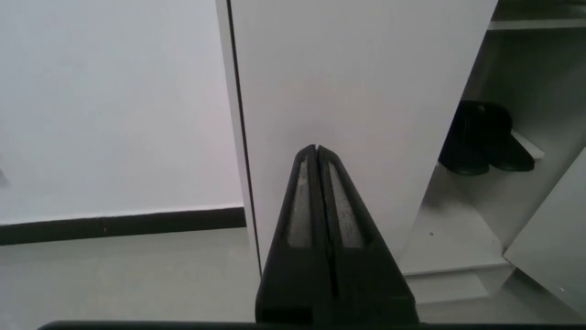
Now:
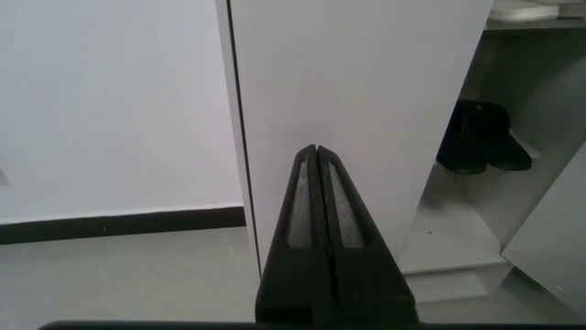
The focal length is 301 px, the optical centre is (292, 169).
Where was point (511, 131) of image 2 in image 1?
[513, 132]
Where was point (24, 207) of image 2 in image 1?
[24, 208]
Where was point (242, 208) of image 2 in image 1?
[242, 209]
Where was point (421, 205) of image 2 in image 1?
[423, 206]
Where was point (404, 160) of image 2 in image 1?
[406, 162]
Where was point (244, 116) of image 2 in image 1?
[244, 117]
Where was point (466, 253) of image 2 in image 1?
[468, 254]
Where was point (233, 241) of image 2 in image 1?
[234, 242]
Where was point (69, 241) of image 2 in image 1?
[69, 242]
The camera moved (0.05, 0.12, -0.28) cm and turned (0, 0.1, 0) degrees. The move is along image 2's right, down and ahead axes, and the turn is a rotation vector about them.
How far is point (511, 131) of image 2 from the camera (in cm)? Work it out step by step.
In image 1: (513, 132)
Lens distortion: small
Corrected for the turn = (513, 132) rotated by (0, -0.1, 0) degrees = (512, 132)
Parallax in x = 512 - 511 = 1 px, too small to triangulate
Estimated depth ~ 50.6 cm
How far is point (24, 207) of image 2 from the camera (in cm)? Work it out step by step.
In image 1: (24, 208)
Lens distortion: small
Corrected for the turn = (24, 208) rotated by (0, -0.1, 0) degrees = (23, 208)
Parallax in x = 23 - 24 = -1 px, too small to triangulate
Estimated depth ~ 65.3 cm
